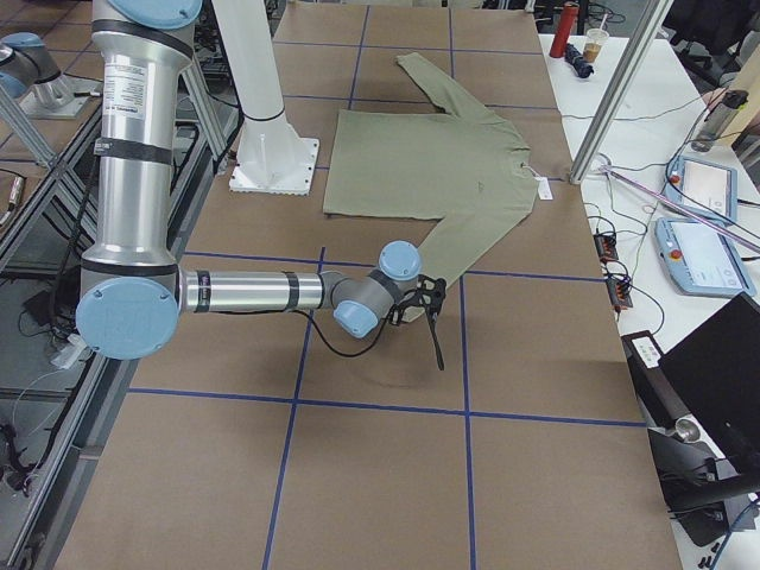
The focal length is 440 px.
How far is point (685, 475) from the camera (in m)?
0.99
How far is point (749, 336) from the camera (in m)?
0.78
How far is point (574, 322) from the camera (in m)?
1.15
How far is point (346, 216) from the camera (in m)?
1.35
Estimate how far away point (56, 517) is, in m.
1.63
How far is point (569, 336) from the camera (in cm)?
112.0
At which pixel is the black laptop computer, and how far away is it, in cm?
(717, 365), 86.0 cm
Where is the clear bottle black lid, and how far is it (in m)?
(719, 115), 1.627 m
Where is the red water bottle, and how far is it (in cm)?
(567, 21), 194.5 cm
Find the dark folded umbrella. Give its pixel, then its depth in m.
(572, 55), 2.041 m
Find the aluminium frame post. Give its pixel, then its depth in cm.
(648, 26), 102.7 cm
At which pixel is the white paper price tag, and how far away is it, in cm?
(544, 190), 141.9 cm
